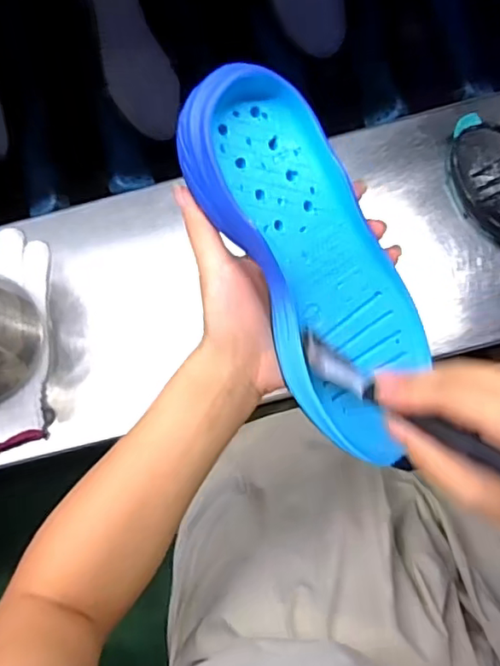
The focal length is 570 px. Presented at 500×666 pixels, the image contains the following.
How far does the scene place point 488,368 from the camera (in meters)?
0.262

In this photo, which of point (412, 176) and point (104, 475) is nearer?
point (104, 475)

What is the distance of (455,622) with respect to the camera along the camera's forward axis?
387 mm

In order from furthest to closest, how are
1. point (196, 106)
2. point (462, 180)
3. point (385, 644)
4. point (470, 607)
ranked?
point (462, 180) → point (470, 607) → point (385, 644) → point (196, 106)

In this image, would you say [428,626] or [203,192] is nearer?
[203,192]

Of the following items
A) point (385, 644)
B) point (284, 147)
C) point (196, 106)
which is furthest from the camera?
point (385, 644)

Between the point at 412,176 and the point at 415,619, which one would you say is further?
the point at 412,176

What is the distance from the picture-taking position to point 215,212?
0.317m

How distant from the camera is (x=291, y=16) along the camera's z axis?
613 mm

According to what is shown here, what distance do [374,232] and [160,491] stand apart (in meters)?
0.196

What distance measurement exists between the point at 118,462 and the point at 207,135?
0.617 ft

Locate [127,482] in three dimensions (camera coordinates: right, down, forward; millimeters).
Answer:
(-70, 86, 330)

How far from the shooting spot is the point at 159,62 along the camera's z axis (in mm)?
603

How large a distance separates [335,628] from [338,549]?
64 millimetres

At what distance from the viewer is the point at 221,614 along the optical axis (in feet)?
1.357

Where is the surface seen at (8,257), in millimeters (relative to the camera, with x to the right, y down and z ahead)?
(-233, -72, 575)

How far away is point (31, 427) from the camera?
54.4 centimetres

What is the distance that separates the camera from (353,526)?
1.457 feet

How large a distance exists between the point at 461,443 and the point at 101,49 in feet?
1.787

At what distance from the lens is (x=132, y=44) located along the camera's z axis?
603 mm

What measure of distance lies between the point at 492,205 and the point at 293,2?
301mm

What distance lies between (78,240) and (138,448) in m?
0.310

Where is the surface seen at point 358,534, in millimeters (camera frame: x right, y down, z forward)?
(85, 157, 436)
